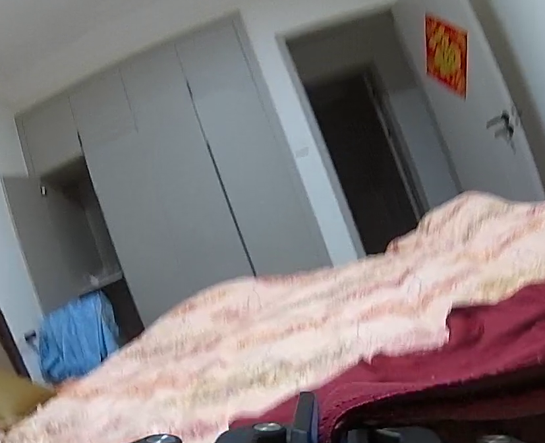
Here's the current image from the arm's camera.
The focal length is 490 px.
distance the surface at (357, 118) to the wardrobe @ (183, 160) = 2.2 meters.
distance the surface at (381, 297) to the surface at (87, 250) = 3.2 meters.
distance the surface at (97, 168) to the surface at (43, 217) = 0.5 meters.
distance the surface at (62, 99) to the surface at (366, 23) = 2.3 meters.
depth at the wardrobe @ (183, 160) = 3.2 meters.
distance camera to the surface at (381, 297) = 1.0 meters.
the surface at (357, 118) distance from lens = 4.8 meters.
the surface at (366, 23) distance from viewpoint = 3.4 meters.
